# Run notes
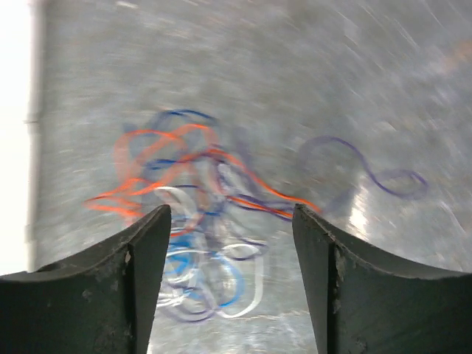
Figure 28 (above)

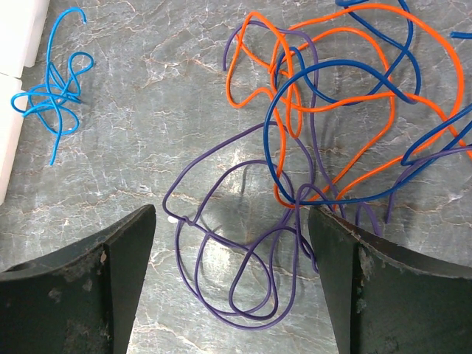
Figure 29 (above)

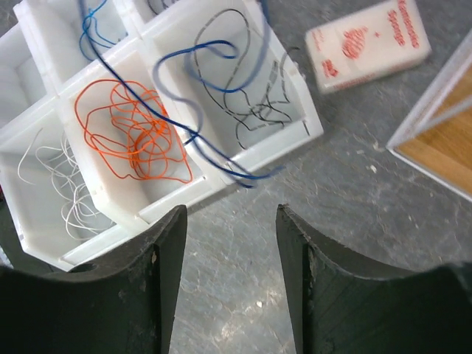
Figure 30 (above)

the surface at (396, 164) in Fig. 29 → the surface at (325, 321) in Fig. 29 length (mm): 93
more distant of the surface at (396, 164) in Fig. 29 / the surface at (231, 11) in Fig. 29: surface at (231, 11) in Fig. 29
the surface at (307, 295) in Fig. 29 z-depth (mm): 161
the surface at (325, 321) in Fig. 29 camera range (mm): 158
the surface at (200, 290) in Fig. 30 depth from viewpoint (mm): 358
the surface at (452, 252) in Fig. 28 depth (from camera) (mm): 199
